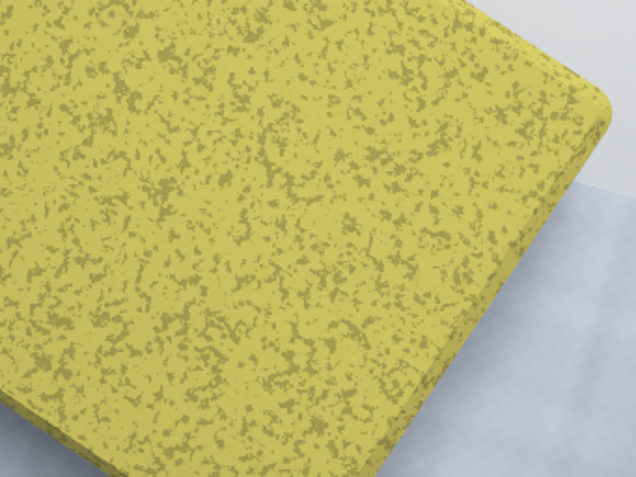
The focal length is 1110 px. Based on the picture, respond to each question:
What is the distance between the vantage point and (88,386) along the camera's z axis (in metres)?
0.132

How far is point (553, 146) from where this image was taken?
0.410ft

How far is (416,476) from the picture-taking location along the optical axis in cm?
15.5

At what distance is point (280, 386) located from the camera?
0.129 metres

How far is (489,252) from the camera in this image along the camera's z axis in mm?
126

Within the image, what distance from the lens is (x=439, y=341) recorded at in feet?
0.418

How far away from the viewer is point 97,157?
130 mm

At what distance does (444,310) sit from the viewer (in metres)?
0.127
